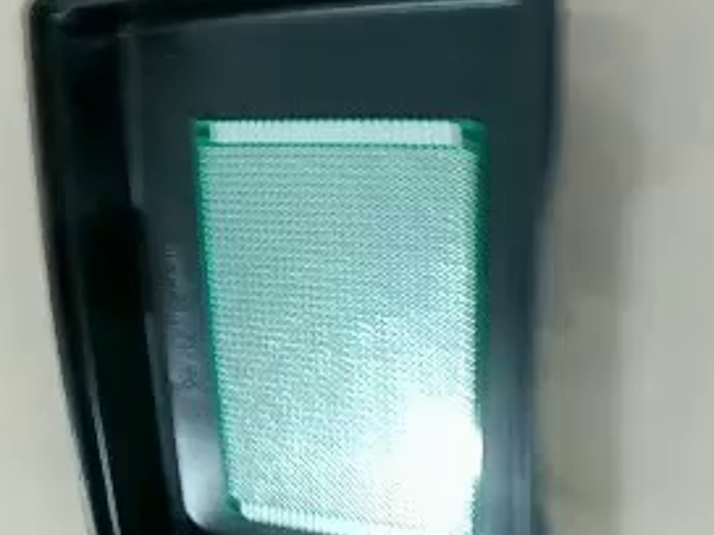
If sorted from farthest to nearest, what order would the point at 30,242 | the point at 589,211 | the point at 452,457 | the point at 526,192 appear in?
the point at 30,242 > the point at 452,457 > the point at 589,211 > the point at 526,192

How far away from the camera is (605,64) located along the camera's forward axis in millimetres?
208

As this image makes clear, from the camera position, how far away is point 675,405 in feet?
0.723

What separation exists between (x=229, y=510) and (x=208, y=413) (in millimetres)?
33

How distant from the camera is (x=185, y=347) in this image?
0.276 m

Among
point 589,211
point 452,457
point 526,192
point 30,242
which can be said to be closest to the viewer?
point 526,192

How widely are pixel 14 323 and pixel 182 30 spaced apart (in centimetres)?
12.2

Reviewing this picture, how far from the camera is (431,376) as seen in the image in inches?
9.66

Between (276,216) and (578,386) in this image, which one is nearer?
(578,386)

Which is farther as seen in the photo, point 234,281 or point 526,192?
point 234,281

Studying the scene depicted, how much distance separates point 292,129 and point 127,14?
0.056m

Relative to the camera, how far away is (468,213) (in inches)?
9.06

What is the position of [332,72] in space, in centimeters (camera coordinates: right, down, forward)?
(-0.7, -5.0, 23.6)

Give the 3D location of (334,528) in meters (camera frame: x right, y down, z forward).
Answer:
(-0.007, 0.077, 0.272)

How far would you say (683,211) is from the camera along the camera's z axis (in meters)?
0.209

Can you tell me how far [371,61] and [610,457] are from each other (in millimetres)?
118

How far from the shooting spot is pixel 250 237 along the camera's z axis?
0.258 m

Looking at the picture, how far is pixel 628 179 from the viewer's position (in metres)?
0.212

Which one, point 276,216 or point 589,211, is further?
point 276,216

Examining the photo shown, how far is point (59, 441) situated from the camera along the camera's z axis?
312 millimetres

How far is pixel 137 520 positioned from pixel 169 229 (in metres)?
0.088

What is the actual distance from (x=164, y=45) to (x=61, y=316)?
80mm

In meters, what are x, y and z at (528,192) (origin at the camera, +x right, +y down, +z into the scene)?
(0.036, -0.016, 0.195)
